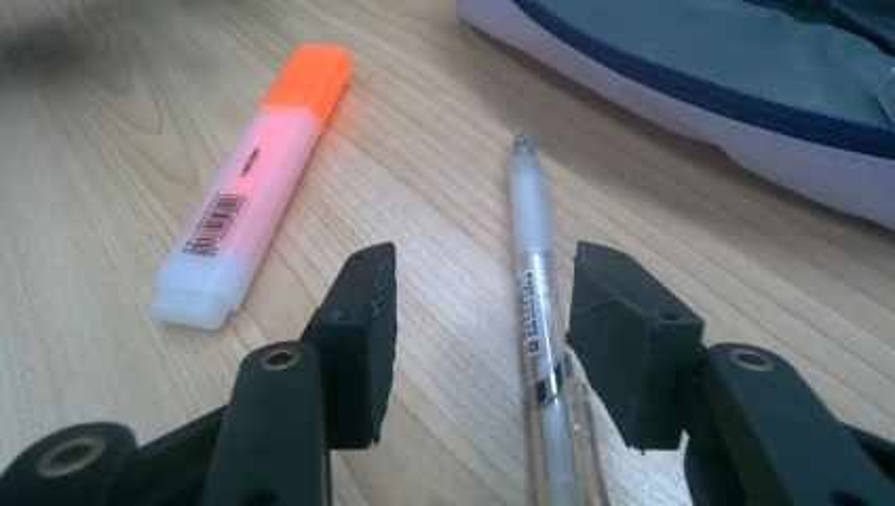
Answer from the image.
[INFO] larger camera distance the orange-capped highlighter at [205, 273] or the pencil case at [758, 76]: the pencil case
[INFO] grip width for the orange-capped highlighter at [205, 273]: 2.3 centimetres
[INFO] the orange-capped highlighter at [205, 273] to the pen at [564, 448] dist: 10.5 centimetres
